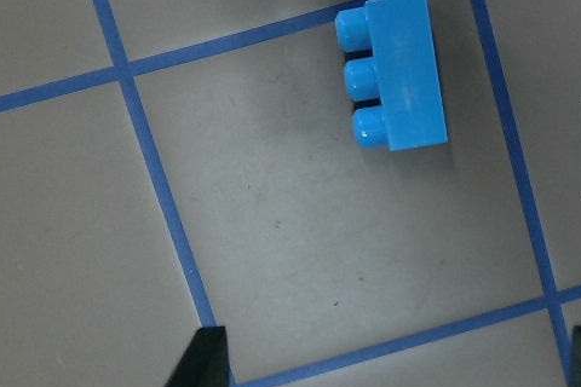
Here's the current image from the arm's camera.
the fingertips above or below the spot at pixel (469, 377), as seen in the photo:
above
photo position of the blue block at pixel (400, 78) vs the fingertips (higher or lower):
higher
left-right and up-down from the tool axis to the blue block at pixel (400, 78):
right by 12 mm, up by 71 mm
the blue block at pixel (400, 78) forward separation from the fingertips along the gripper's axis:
200 mm
